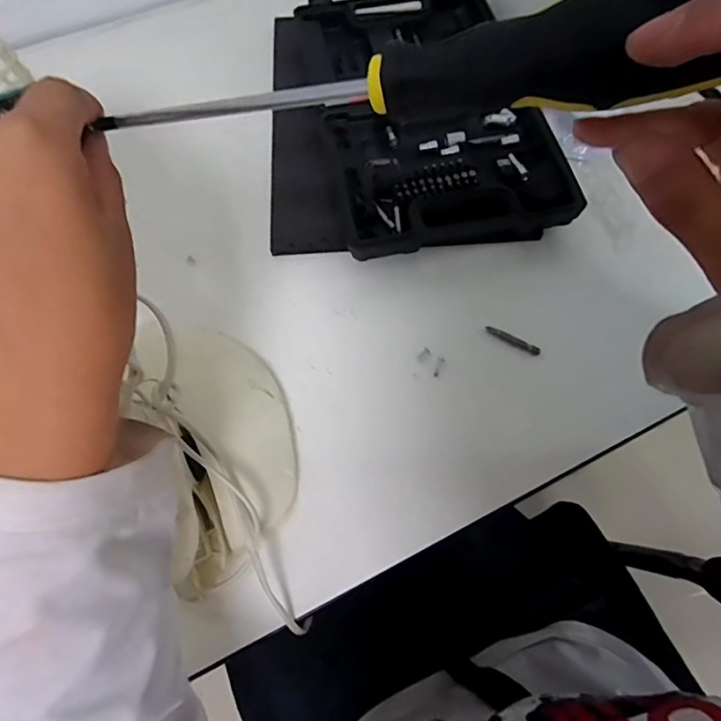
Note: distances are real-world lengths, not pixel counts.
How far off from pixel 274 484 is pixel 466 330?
19.9cm

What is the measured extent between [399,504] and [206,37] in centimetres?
63.6

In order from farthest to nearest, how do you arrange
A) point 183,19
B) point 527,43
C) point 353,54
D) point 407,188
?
point 183,19, point 353,54, point 407,188, point 527,43

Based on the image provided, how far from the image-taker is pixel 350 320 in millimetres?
423

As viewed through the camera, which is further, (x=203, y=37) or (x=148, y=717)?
(x=203, y=37)

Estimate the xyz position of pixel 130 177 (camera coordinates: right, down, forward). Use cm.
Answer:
(-22.3, -17.7, 47.6)

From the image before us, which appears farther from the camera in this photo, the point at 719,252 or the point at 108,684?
the point at 108,684

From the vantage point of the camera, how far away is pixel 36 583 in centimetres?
16.4

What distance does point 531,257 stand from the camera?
417 millimetres

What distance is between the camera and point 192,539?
281 mm

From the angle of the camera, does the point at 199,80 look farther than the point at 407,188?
Yes

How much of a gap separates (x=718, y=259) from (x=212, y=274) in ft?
1.248

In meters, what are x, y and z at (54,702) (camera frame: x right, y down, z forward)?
(-0.110, 0.122, 0.176)

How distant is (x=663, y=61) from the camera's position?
11.6 centimetres

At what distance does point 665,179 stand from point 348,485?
0.946ft

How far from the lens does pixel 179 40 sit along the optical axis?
62.5cm

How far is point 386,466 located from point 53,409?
0.259m

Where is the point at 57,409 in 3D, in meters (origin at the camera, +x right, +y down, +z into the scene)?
(-0.097, 0.016, 0.157)

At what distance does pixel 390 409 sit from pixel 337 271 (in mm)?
137

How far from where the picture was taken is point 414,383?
0.399 m

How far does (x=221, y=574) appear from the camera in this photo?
0.327 m

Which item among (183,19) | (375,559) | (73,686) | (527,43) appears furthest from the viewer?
(183,19)

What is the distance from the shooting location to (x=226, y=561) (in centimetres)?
33.0
